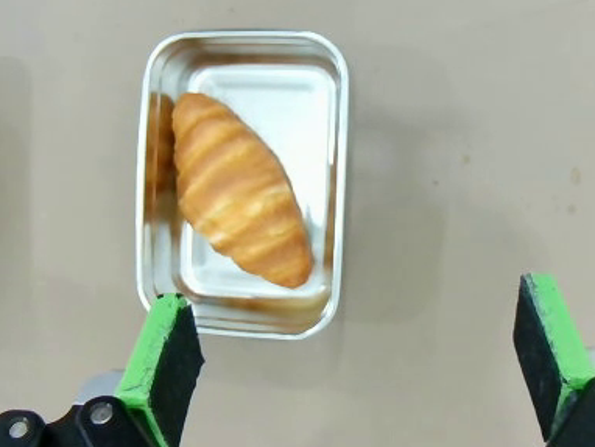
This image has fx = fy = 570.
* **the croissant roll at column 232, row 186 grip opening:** 0.069 metres
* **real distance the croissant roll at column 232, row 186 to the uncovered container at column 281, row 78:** 0.086 metres
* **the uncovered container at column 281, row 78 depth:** 0.385 metres
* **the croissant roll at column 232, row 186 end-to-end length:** 0.129 metres
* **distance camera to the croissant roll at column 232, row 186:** 0.348 metres
